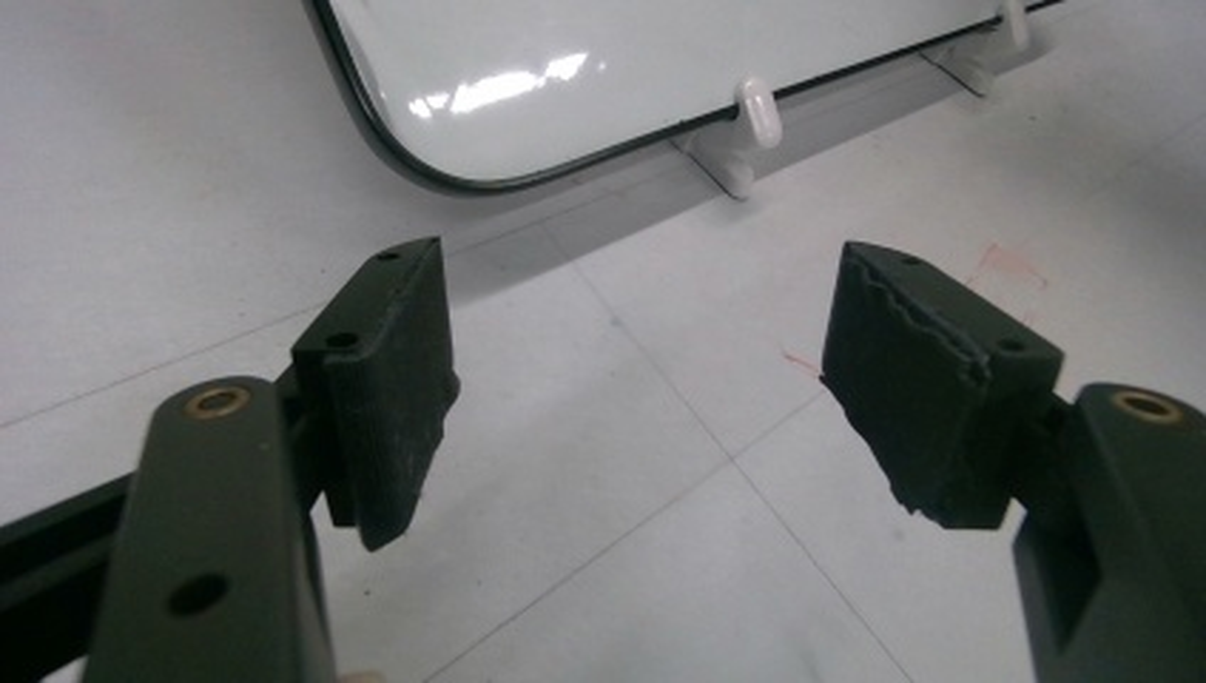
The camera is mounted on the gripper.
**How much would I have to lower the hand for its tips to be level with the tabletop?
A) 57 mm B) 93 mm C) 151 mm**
A)

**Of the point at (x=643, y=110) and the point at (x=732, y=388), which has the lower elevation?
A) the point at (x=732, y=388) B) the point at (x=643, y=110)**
A)

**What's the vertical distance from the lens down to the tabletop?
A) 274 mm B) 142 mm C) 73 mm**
B)

